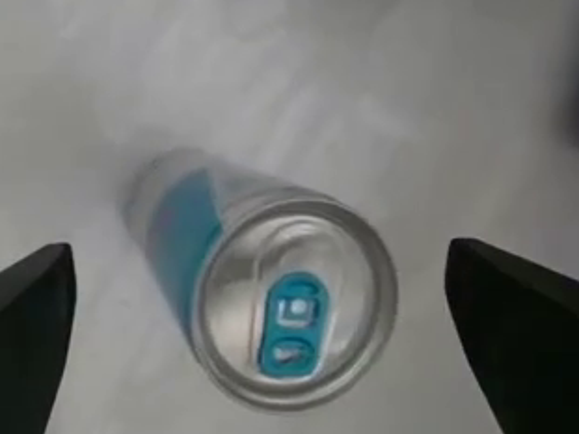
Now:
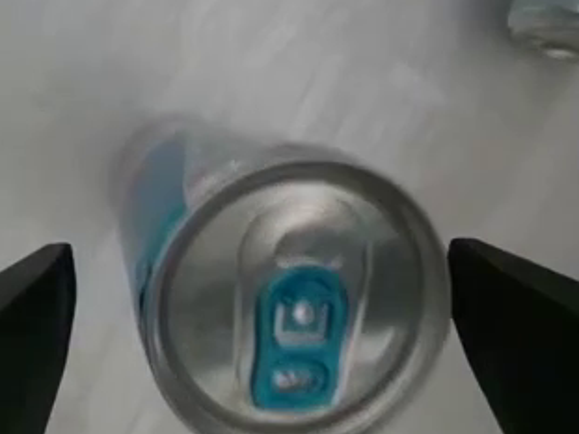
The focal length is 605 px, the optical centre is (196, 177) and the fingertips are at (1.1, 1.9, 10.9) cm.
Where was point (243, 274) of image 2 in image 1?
[258, 276]
